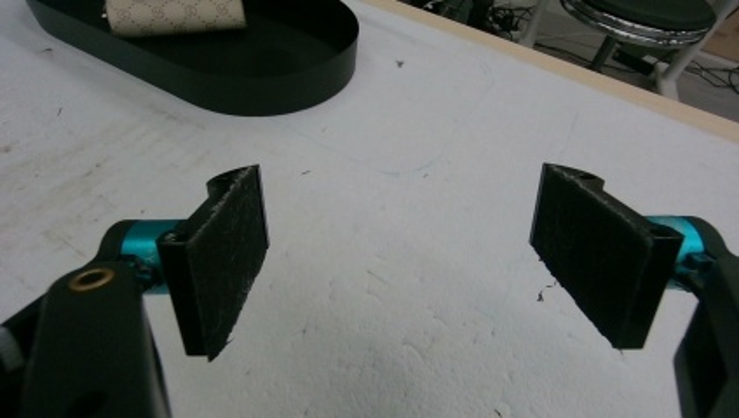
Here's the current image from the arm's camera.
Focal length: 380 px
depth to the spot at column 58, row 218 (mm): 192
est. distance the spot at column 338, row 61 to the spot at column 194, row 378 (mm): 210
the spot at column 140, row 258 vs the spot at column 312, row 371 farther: spot at column 312, row 371
